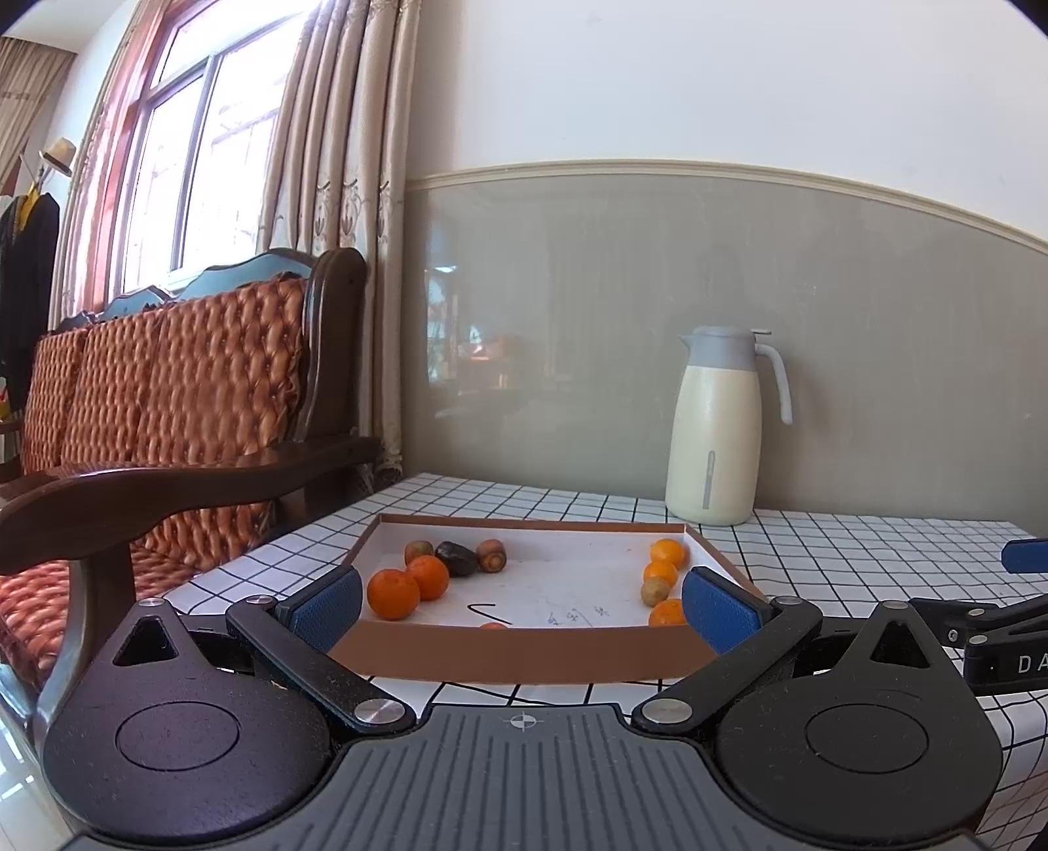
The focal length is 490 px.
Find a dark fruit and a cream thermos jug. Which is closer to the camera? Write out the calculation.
Dark fruit: at (460, 560), depth ≈ 45.3 cm
Cream thermos jug: at (714, 444), depth ≈ 62.6 cm
Depths: 45.3 < 62.6
Closer to the camera: dark fruit
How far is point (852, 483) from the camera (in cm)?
69.9
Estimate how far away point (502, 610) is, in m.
0.408
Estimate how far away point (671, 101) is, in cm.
69.6
